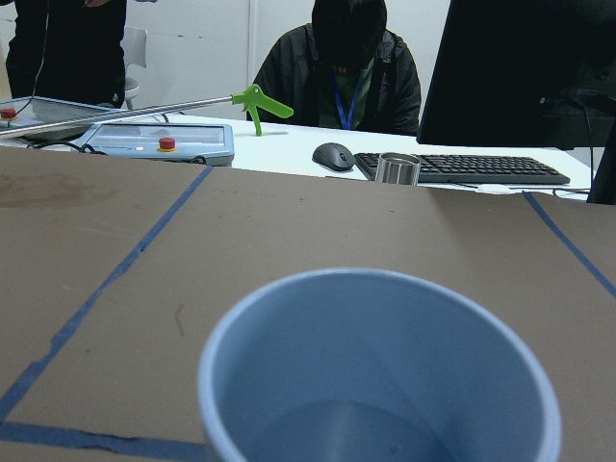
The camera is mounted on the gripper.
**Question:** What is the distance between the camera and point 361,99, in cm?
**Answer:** 137.3 centimetres

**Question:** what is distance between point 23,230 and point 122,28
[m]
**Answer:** 1.435 metres

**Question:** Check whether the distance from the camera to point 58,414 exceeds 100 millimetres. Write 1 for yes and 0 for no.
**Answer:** 1

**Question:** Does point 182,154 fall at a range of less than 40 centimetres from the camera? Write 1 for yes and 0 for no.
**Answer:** 0

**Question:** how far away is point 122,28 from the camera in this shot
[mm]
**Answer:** 1563 millimetres

